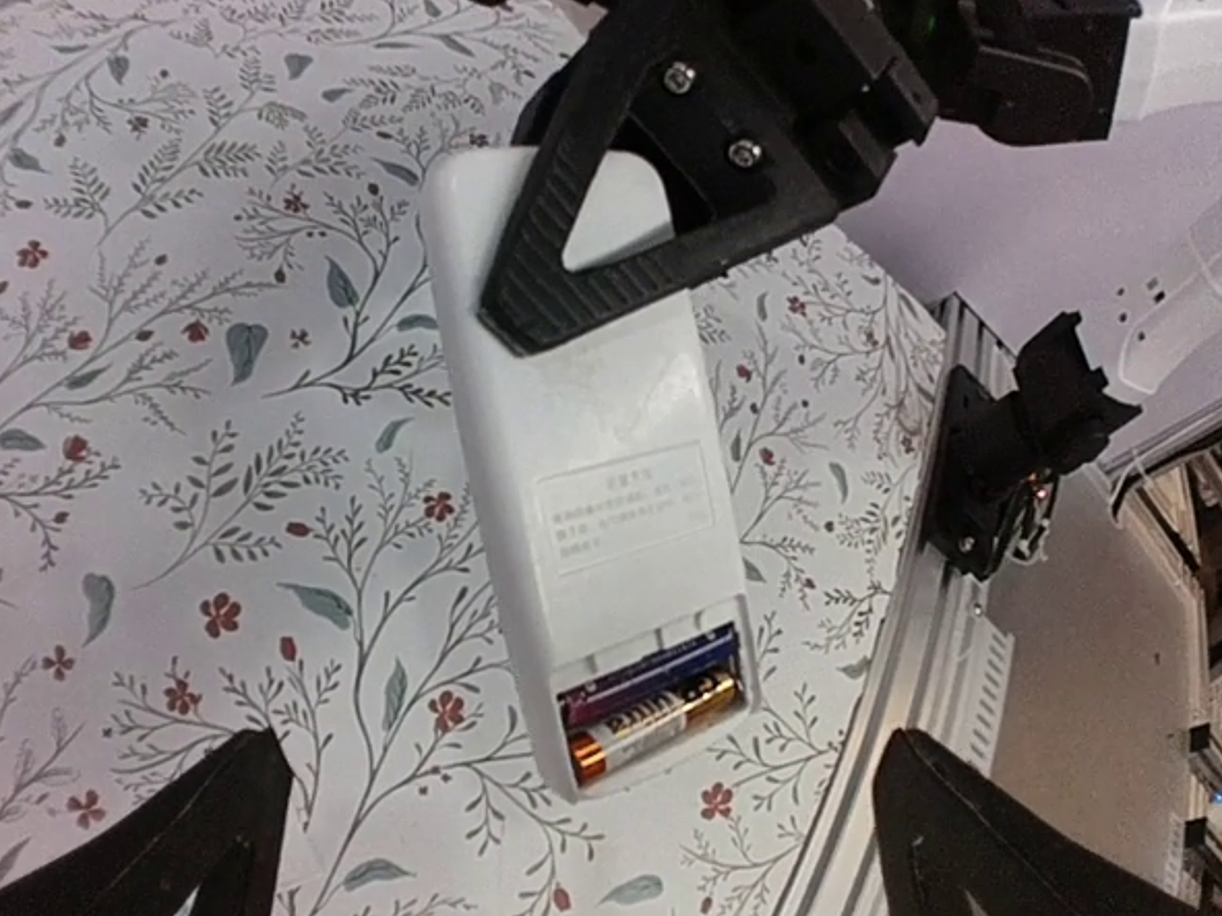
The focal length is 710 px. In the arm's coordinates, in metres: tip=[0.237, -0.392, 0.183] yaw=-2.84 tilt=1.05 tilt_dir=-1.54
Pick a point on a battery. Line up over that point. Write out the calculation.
Battery: pixel (660, 718)
Going straight down, the gripper lands at: (371, 791)
Gap right in the picture ≈ 0.031 m
Gap up in the picture ≈ 0.015 m
Picture right, in the arm's axes = (cos(yaw), sin(yaw)) = (cos(-2.84), sin(-2.84)) = (-0.955, -0.297)
Picture up, in the arm's axes = (-sin(yaw), cos(yaw)) = (0.297, -0.955)
Move = gap right × picture right + gap up × picture up = 0.031 × (-0.955, -0.297) + 0.015 × (0.297, -0.955) = (-0.025, -0.024) m
New position = tip + move = (0.237, -0.392) + (-0.025, -0.024) = (0.212, -0.416) m
Length of the move = √((-0.025)² + (-0.024)²) = 0.035 m
Lined up before the move (within 0.02 m)? 0.035 ≥ 0.02, so no
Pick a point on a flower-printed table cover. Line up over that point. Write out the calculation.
Flower-printed table cover: pixel (201, 532)
Going straight down, the gripper lands at: (371, 791)
Gap right in the picture ≈ -0.080 m
Gap up in the picture ≈ 0.090 m
Picture right, in the arm's axes = (cos(yaw), sin(yaw)) = (cos(-2.84), sin(-2.84)) = (-0.955, -0.297)
Picture up, in the arm's axes = (-sin(yaw), cos(yaw)) = (0.297, -0.955)
Move = gap right × picture right + gap up × picture up = -0.080 × (-0.955, -0.297) + 0.090 × (0.297, -0.955) = (0.103, -0.062) m
New position = tip + move = (0.237, -0.392) + (0.103, -0.062) = (0.340, -0.454) m
Length of the move = √(0.103² + (-0.062)²) = 0.120 m
Lined up before the move (within 0.02 m)? 0.120 ≥ 0.02, so no
